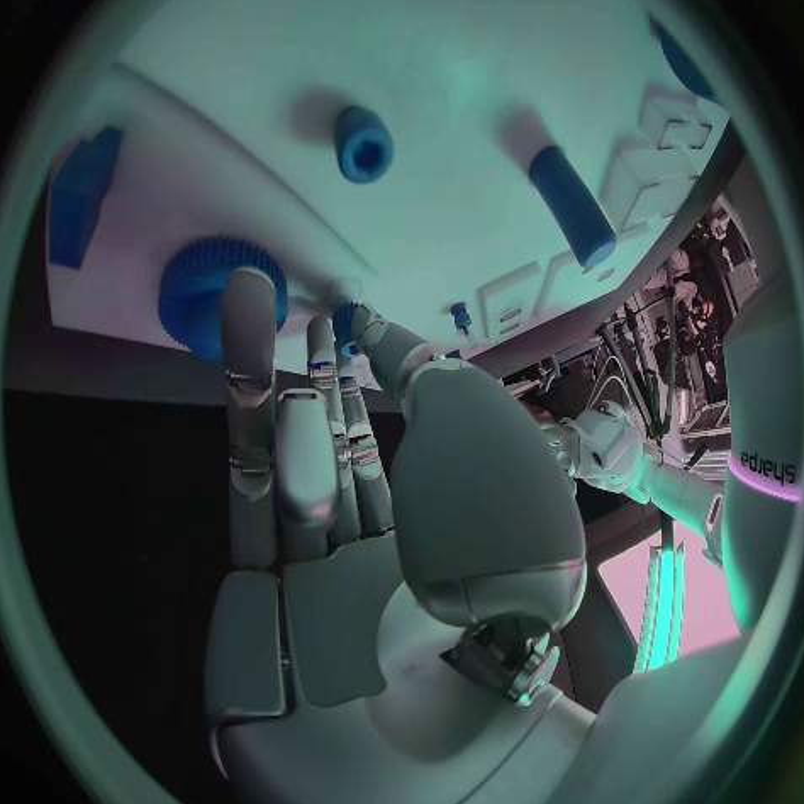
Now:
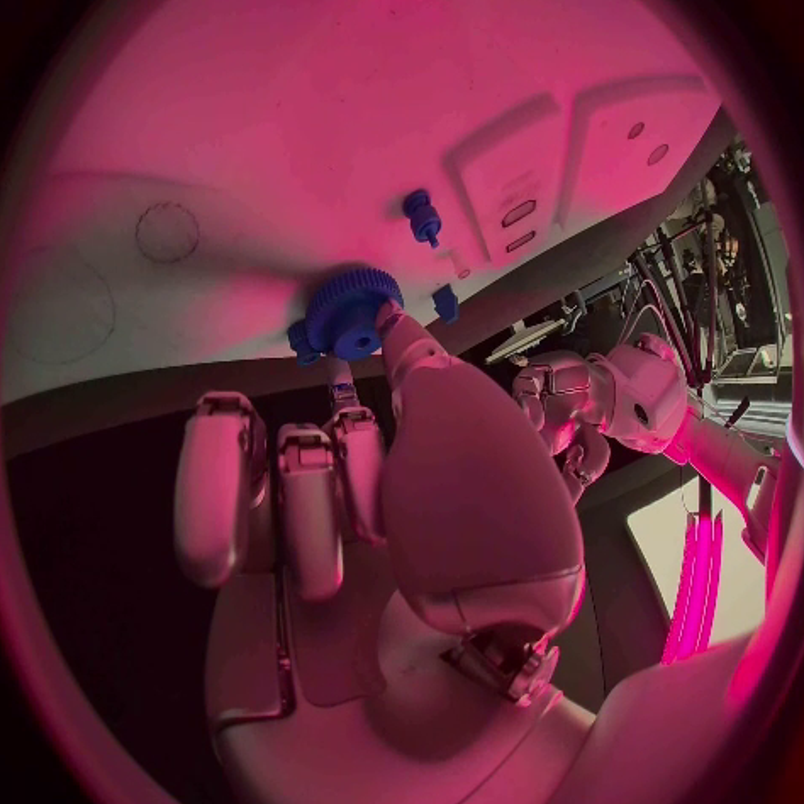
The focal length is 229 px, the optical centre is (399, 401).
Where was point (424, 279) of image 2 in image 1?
[445, 344]
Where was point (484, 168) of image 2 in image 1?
[497, 297]
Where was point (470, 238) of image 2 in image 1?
[479, 325]
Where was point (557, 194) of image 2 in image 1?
[535, 304]
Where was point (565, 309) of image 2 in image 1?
[541, 371]
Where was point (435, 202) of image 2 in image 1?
[468, 310]
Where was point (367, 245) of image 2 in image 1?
[425, 325]
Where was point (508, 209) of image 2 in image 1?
[504, 313]
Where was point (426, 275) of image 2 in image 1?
[447, 343]
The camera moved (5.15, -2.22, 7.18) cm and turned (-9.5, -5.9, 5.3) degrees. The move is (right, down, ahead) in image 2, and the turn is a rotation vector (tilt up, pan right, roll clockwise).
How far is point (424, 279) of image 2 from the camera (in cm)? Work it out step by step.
In image 1: (445, 344)
Lens distortion: too large to triangulate
Depth ≈ 16.5 cm
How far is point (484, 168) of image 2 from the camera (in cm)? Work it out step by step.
In image 1: (497, 297)
Lens distortion: too large to triangulate
Depth ≈ 7.4 cm
